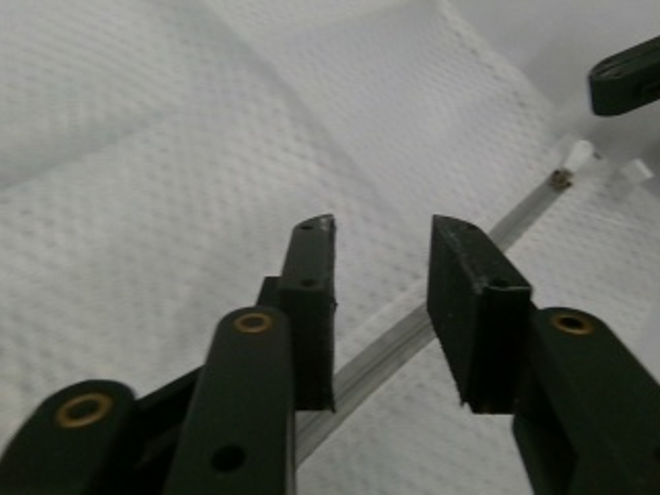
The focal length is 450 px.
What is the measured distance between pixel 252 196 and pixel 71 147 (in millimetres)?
65

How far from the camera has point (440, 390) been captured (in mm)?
169

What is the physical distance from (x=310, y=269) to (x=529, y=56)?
0.255 meters

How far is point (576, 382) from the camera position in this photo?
0.060 m

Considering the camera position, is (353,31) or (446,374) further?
(353,31)

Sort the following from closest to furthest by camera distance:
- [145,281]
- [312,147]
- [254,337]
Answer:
1. [254,337]
2. [145,281]
3. [312,147]

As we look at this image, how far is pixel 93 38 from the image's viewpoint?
0.179 m

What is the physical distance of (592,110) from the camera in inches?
8.62

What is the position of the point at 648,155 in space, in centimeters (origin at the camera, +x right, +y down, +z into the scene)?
(19.9, -5.7, 27.4)

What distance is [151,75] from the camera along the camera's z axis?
0.594 ft

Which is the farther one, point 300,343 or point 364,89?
point 364,89

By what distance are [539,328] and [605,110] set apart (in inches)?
7.62

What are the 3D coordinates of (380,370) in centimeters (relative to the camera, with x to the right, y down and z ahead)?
(1.9, 4.5, 16.4)

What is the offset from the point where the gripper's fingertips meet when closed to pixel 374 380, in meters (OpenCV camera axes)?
(0.004, 0.046, 0.051)

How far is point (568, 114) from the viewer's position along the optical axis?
0.861 feet

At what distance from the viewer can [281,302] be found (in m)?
0.080

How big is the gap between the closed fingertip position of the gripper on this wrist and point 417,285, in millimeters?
76

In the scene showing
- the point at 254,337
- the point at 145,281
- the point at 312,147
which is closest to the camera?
the point at 254,337

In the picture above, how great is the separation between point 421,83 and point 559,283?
121 millimetres

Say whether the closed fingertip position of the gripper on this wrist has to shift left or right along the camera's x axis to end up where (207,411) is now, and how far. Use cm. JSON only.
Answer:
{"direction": "left", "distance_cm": 2.7}

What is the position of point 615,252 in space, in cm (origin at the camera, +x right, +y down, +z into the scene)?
(14.9, 0.3, 23.0)

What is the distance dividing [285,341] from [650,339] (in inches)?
8.90

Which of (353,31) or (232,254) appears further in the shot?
(353,31)

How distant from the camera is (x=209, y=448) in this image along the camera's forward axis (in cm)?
4.9

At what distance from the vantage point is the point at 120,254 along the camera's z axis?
150 millimetres

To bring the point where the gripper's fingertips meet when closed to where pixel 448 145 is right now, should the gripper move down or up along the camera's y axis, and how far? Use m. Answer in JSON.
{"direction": "up", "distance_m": 0.052}
